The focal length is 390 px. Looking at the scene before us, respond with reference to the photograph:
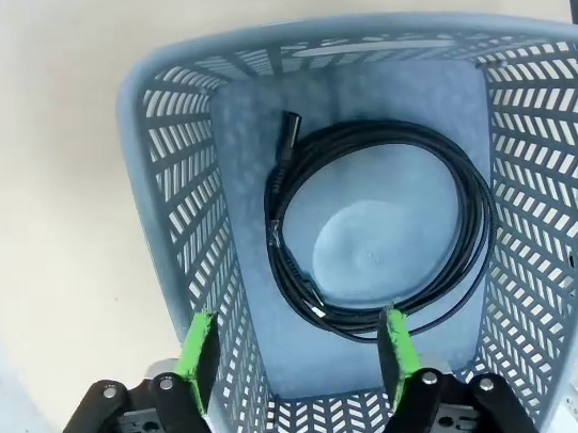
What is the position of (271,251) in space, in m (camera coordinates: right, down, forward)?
(-0.012, 0.025, 0.277)

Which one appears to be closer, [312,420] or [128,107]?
[128,107]

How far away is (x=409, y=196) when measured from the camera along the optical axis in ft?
0.904

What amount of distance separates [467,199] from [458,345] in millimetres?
143

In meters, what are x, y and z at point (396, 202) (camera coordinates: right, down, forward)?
(0.079, -0.011, 0.277)

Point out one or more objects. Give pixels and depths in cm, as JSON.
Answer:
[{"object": "basket", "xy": [174, 223], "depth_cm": 16.8}]

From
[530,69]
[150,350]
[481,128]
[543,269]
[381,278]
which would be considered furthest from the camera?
[150,350]

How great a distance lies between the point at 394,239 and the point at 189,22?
21.8cm

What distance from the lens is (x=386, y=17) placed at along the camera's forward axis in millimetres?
128

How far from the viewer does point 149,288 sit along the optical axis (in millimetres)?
301

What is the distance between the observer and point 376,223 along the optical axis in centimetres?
28.3

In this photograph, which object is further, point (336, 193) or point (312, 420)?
point (312, 420)

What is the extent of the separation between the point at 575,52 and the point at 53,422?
0.590 meters

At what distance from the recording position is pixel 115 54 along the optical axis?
242 millimetres

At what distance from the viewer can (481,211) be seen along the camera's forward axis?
0.269m

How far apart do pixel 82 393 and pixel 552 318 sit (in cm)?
43.4

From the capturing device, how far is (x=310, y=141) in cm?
25.6

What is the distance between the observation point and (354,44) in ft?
0.506
